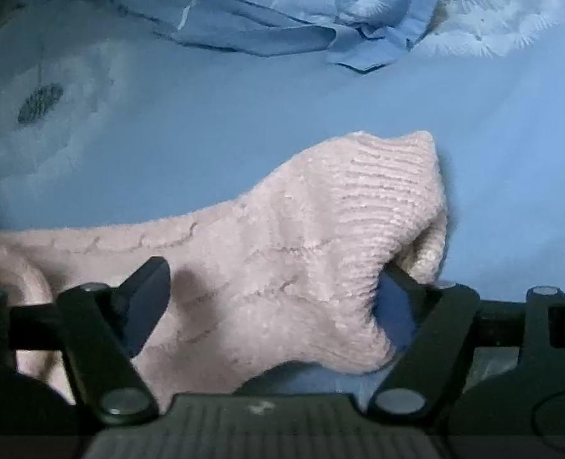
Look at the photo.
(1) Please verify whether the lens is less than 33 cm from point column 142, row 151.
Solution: yes
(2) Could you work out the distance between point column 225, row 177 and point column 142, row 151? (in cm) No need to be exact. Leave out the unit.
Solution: 6
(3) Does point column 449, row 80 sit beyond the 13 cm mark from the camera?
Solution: yes
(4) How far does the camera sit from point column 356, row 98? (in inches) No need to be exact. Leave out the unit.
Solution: 8
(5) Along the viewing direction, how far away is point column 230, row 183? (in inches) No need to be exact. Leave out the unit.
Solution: 7
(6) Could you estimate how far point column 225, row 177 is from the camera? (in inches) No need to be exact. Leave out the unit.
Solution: 8
